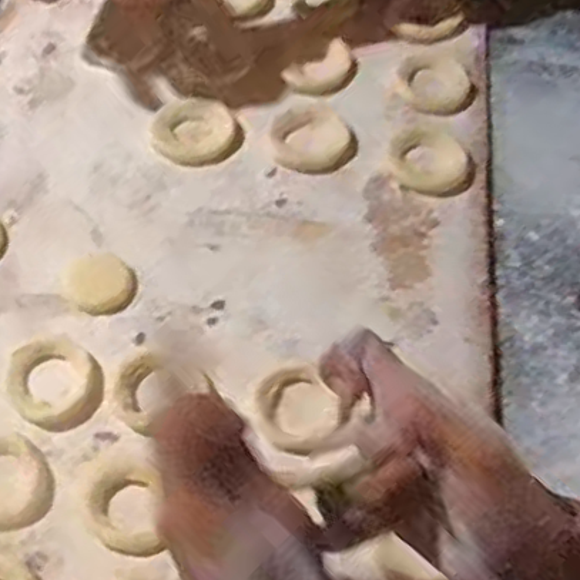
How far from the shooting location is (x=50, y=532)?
0.48 metres

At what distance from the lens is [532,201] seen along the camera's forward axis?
0.65 meters

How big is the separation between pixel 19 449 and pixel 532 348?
1.149 ft

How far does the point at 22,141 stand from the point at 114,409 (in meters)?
0.24

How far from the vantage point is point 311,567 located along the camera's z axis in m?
0.34

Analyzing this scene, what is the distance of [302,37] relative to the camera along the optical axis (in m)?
0.71

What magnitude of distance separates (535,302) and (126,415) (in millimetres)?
299

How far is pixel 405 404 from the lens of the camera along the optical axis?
0.35m

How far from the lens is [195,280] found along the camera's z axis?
1.896 feet

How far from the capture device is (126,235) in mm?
595

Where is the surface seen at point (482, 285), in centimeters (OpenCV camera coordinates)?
(13.4, -0.2, 60.1)

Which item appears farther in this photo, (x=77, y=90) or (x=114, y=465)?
(x=77, y=90)

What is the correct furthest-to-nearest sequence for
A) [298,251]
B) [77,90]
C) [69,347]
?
[77,90] > [298,251] > [69,347]

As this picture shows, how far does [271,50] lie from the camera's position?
2.295 feet

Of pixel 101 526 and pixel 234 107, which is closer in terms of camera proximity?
pixel 101 526

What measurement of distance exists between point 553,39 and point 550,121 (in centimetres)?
9.0

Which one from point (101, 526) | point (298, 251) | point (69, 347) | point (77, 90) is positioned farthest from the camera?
point (77, 90)

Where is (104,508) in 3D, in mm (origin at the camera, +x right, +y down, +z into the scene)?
(-112, 132, 486)

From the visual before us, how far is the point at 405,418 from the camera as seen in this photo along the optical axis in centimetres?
35.3

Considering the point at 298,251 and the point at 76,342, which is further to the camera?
the point at 298,251

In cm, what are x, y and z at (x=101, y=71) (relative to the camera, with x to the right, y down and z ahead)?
(-15.5, -17.8, 67.2)

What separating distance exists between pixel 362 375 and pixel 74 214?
32.1cm

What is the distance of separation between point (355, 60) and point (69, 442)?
394 millimetres
